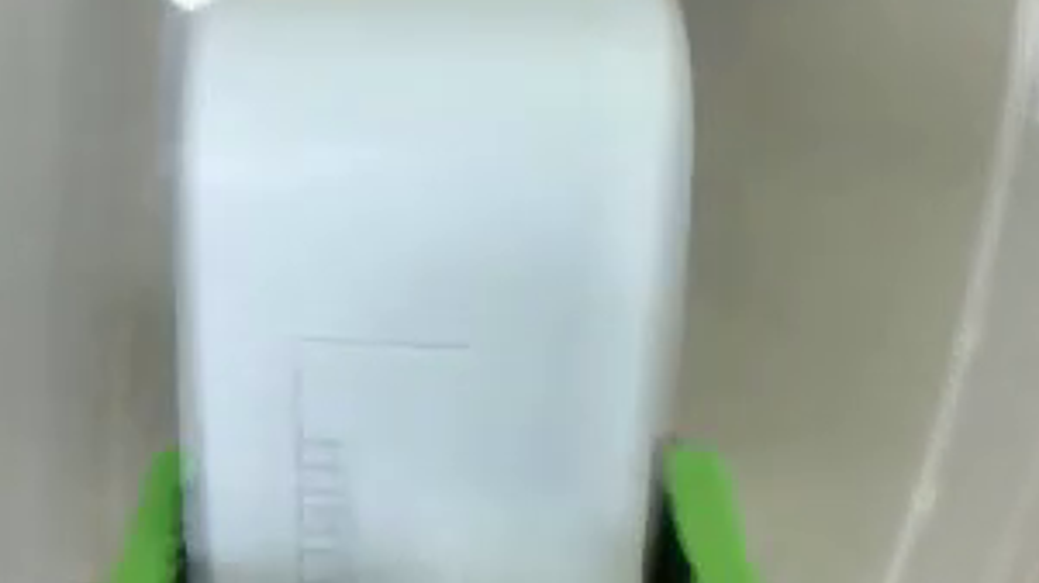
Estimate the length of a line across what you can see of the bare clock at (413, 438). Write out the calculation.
True size ≈ 4.9 cm
Edge pixels: (181, 438), (654, 438)
Apparent size = 654 - 181 = 473 px
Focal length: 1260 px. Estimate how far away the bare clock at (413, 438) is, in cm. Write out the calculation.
Depth = focal length × true size / apparent size = 1260 × 4.9 / 473 = 13.1 cm
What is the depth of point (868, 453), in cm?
19.6
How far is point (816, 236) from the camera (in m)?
0.188
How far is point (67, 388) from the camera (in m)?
0.205
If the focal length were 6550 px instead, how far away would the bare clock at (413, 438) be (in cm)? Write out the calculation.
Depth = focal length × true size / apparent size = 6550 × 4.9 / 473 = 67.9 cm
